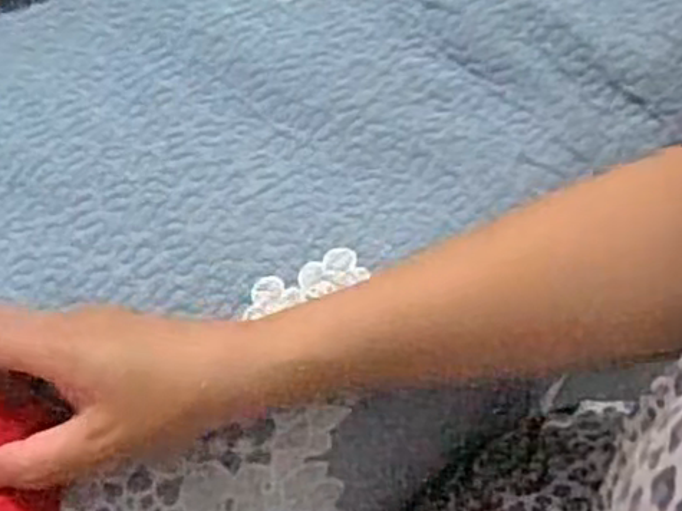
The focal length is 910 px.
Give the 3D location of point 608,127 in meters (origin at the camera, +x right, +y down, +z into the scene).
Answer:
(0.128, -0.066, 0.495)

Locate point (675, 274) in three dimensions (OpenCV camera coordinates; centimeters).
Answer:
(12.0, 0.7, 37.4)

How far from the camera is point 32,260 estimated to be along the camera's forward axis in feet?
1.340

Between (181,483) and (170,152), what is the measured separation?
163 mm

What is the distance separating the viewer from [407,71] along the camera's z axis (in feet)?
1.590

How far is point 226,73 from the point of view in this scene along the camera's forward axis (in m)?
0.475

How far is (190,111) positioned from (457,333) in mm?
181

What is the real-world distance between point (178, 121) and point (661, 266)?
22.9 centimetres

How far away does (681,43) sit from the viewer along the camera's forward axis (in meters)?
0.515

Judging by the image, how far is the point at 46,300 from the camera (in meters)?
0.401

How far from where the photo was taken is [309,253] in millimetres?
429

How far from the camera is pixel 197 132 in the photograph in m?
0.457

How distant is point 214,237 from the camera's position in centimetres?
42.7

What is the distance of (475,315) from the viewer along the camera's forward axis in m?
0.378

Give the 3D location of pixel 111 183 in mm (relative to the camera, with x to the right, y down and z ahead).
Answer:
(-113, -36, 431)

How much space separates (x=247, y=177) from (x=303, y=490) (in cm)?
15.1

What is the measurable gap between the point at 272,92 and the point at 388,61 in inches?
2.48
